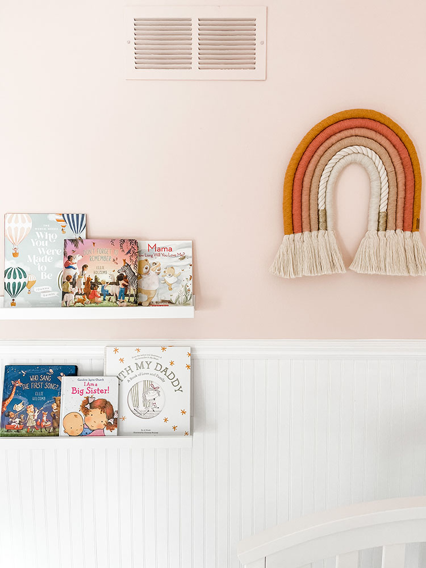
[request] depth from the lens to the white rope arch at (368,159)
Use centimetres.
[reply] 175 centimeters
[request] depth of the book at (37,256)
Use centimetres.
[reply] 175 centimeters
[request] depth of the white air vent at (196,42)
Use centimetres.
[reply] 173 centimeters
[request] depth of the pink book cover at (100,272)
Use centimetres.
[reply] 173 centimeters
